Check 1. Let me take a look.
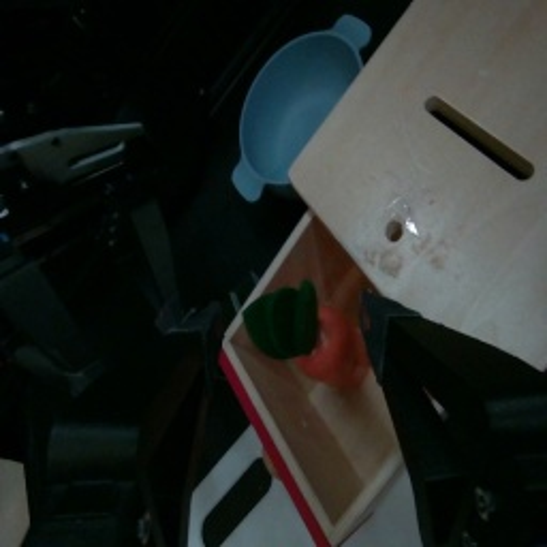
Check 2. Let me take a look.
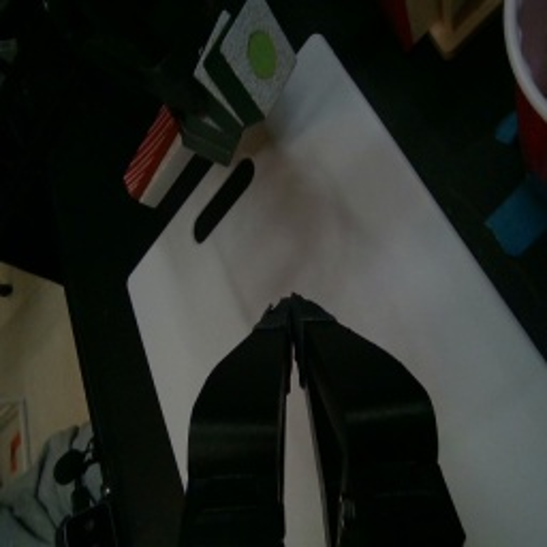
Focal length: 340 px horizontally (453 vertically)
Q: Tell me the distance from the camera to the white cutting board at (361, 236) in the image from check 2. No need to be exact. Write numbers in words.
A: Twenty-five centimetres.
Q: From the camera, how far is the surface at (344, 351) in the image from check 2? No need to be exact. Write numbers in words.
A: Nine centimetres.
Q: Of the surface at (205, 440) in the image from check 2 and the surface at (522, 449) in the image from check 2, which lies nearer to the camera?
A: The surface at (205, 440) in the image from check 2.
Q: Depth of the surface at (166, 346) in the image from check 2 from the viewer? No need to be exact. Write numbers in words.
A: Thirty-three centimetres.
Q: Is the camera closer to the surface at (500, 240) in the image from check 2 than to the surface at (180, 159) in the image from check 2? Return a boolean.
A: True
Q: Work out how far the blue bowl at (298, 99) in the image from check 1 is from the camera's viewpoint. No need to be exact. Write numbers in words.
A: Thirty-five centimetres.
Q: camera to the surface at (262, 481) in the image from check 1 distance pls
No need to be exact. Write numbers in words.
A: Twenty-eight centimetres.
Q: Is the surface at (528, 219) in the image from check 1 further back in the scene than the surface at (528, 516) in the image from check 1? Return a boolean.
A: True
